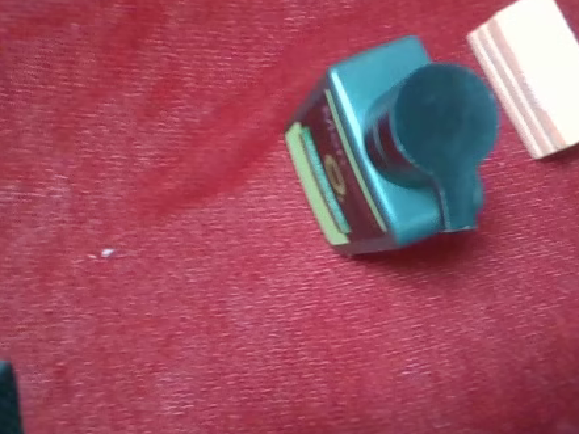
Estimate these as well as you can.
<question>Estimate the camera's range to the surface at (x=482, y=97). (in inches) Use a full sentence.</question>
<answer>The camera sees the surface at (x=482, y=97) at a depth of 8.7 in.</answer>
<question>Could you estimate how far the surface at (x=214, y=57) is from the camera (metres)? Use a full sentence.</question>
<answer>The estimated depth of the surface at (x=214, y=57) from the camera is 0.344 m.</answer>
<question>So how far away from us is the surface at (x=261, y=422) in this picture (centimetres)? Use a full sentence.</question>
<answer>Along the camera's viewing axis, the surface at (x=261, y=422) is 33.5 cm out.</answer>
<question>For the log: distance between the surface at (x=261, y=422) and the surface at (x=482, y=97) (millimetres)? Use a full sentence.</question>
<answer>Between the surface at (x=261, y=422) and the surface at (x=482, y=97), the distance is 178 mm.</answer>
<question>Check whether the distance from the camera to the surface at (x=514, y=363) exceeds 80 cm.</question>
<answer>No</answer>
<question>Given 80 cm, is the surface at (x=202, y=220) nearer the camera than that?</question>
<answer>Yes</answer>
